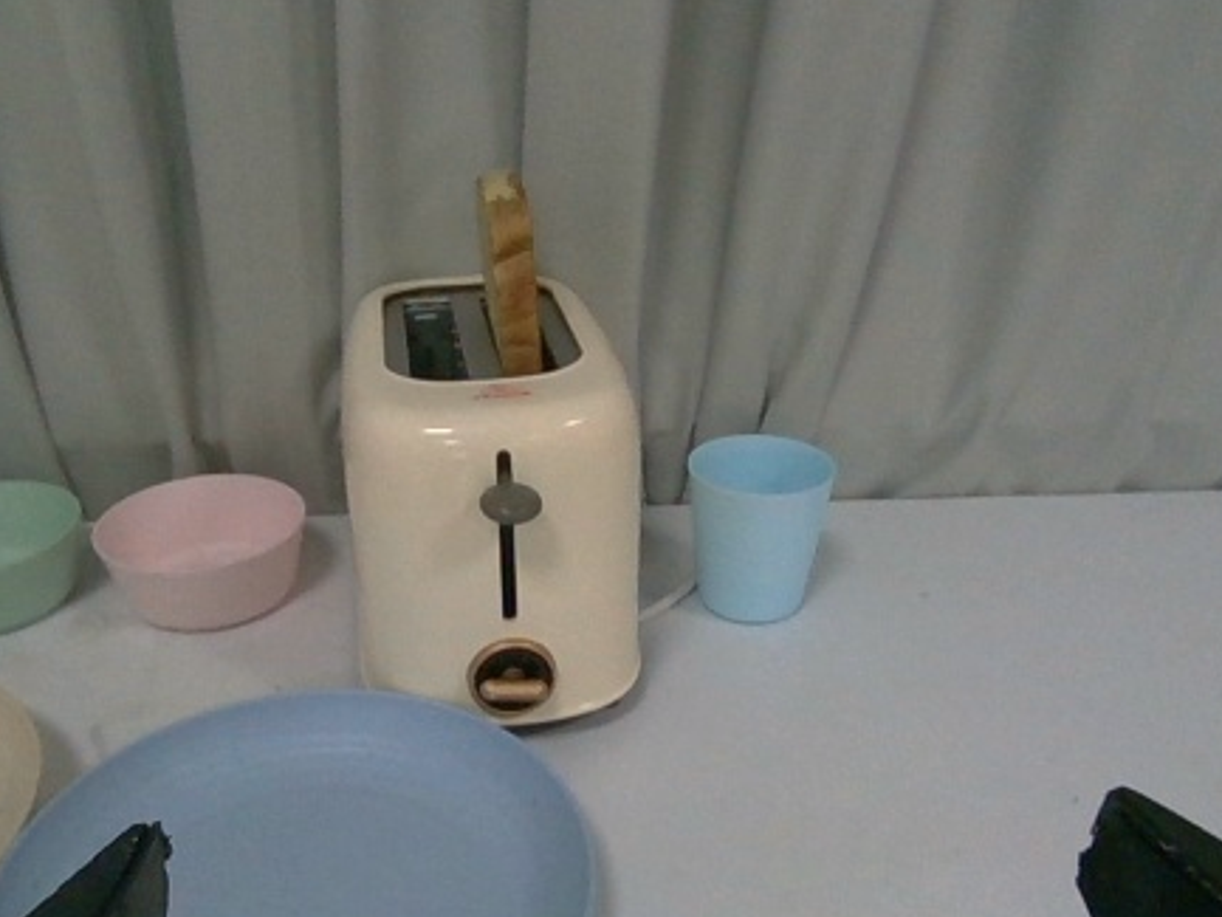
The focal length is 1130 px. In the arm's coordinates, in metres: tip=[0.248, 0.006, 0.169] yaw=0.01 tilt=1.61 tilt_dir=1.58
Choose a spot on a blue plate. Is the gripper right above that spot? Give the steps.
Blue plate: pixel (294, 912)
Where the gripper would land: below the picture
Gap right in the picture ≈ -0.091 m
Gap up in the picture ≈ 0.244 m
Picture right, in the arm's axes = (cos(yaw), sin(yaw)) = (cos(0.01), sin(0.01)) = (1.000, 0.010)
Picture up, in the arm's axes = (-sin(yaw), cos(yaw)) = (-0.010, 1.000)
Move = gap right × picture right + gap up × picture up = -0.091 × (1.000, 0.010) + 0.244 × (-0.010, 1.000) = (-0.093, 0.243) m
Goal = tip + move = (0.248, 0.006) + (-0.093, 0.243) = (0.155, 0.249) m
Distance to move = √((-0.093)² + 0.243²) = 0.260 m
Lined up (within 0.02 m)? 0.260 ≥ 0.02, so no
